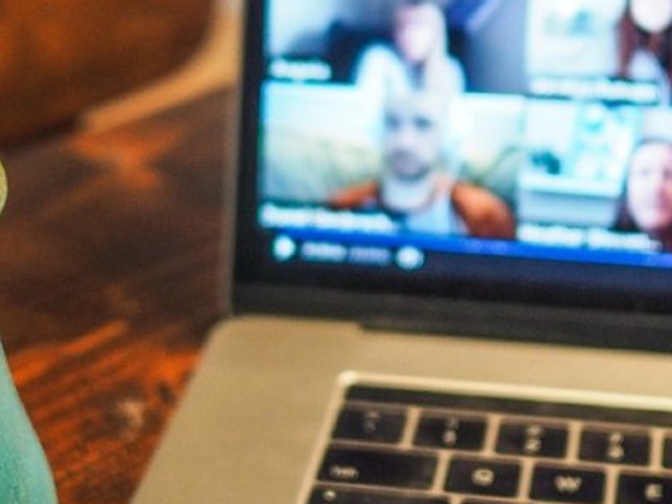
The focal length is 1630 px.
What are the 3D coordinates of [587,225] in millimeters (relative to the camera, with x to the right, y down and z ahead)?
(85, -9, 556)

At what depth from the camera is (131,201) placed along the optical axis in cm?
73

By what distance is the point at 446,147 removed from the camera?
0.56 m

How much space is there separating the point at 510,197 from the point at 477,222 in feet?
0.05

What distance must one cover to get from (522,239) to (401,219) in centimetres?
4

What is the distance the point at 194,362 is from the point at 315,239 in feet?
0.23

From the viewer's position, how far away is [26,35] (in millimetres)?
1051

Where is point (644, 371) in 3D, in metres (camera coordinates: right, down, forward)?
(0.10, 0.04, 0.55)

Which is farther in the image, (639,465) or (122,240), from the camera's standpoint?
(122,240)

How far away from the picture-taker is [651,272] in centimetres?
55

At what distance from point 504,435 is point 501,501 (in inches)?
1.4

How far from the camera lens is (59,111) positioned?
3.60 ft

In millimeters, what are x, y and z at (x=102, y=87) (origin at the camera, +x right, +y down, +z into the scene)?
(-160, -113, 1118)

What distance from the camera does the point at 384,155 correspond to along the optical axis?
1.85 ft

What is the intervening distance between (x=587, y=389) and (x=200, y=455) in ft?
0.43

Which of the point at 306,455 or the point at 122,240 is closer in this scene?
the point at 306,455

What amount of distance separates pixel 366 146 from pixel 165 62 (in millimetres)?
613

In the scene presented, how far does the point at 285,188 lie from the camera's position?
0.57 metres

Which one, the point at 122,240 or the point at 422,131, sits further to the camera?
the point at 122,240

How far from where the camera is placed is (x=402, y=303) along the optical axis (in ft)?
1.87

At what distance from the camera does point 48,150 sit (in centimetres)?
78
